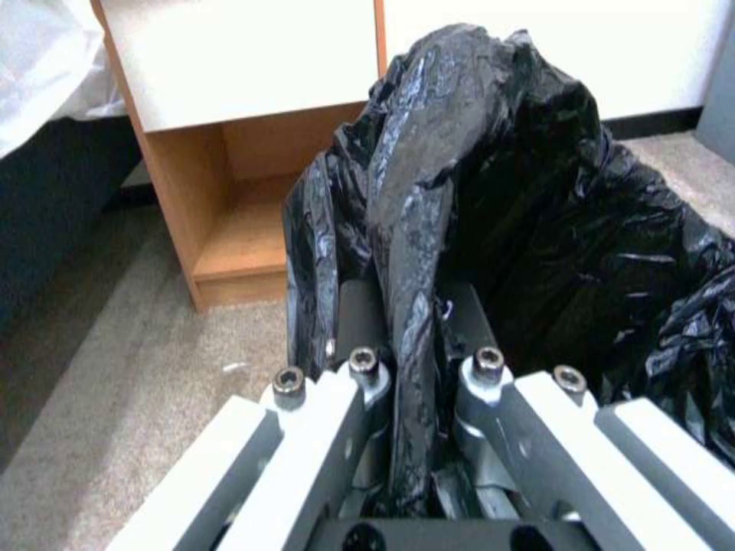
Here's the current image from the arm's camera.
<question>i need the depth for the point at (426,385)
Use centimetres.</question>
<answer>9.2 centimetres</answer>
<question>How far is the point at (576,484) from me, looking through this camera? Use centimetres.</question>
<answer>6.5 centimetres</answer>
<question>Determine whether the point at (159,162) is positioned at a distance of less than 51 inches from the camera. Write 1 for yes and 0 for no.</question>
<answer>1</answer>
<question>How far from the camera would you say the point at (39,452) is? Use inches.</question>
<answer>21.6 inches</answer>
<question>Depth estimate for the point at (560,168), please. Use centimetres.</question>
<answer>16.2 centimetres</answer>
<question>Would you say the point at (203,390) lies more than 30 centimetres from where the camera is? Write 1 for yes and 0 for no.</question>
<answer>1</answer>
